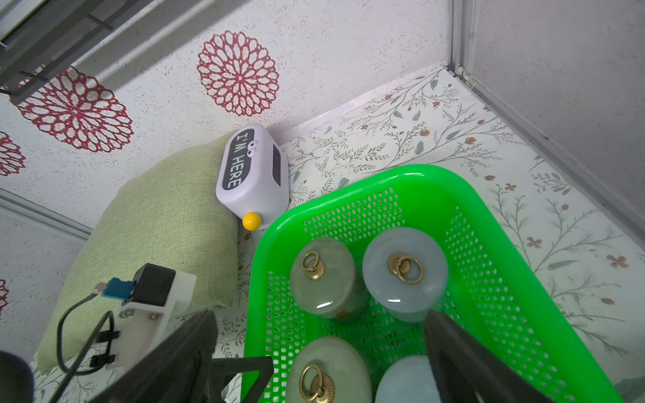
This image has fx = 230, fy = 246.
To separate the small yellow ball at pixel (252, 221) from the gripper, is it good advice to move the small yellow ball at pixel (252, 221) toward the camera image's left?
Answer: yes
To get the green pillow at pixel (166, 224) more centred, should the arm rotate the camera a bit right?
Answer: no
